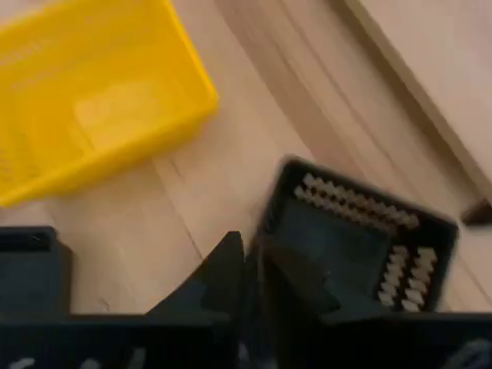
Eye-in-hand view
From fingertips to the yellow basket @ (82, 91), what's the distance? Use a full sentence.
From the end effector fingertips to the yellow basket @ (82, 91) it is 23.5cm.
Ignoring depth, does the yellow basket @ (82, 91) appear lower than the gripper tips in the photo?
No.
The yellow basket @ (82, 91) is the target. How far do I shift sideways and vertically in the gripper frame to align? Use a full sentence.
The sideways and vertical offset from the gripper's axis to the yellow basket @ (82, 91) is 12.9cm to the left and 3.3cm up.
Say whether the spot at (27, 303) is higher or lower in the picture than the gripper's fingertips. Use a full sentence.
The spot at (27, 303) is lower in the picture.
